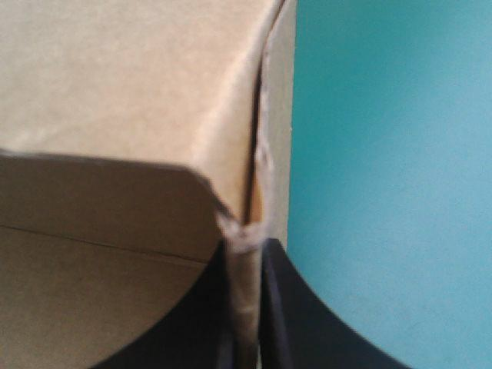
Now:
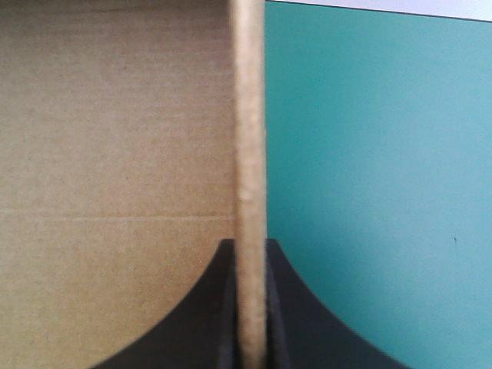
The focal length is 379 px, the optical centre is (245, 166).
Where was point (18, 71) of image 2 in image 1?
out of view
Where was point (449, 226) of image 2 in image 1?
out of view
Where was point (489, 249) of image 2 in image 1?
out of view
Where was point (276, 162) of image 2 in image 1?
[355, 103]
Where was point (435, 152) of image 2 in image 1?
out of view
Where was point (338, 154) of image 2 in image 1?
[443, 106]
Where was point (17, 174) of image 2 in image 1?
out of view
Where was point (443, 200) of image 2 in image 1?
out of view
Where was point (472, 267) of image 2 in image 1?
out of view
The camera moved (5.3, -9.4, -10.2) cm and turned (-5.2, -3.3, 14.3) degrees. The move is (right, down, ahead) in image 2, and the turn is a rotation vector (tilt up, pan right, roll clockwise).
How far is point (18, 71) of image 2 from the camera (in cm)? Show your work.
In image 1: out of view, so can't triangulate
Depth ≈ 16.6 cm
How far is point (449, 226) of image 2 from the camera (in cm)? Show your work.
In image 1: out of view, so can't triangulate
Depth ≈ 31.3 cm
